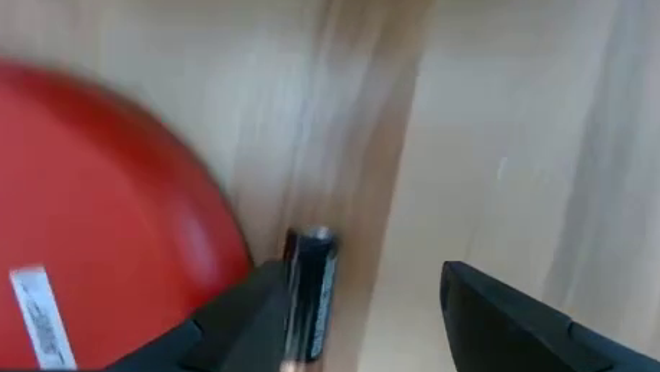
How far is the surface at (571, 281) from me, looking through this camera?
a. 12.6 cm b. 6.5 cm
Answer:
a
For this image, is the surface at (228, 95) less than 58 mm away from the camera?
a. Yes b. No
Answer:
b
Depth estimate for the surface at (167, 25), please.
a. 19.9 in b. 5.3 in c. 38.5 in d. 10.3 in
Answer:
b
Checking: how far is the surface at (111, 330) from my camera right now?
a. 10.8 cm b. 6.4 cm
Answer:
a
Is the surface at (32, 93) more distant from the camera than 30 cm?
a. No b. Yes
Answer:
a
